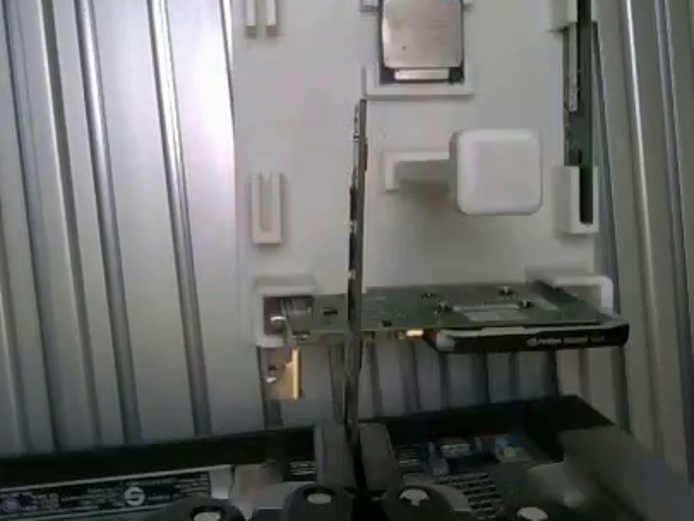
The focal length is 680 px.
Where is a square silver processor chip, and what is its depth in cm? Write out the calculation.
Position in the image: (418, 16)
Opposite edges: (381, 33), (461, 33)
Apparent size = 461 - 381 = 80 px
Actual size ≈ 4.2 cm
Depth = focal length × actual size / apparent size = 680 × 4.2 / 80 = 35.7 cm
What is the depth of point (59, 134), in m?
0.367
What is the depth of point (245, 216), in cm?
36.5
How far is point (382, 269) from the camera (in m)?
0.367
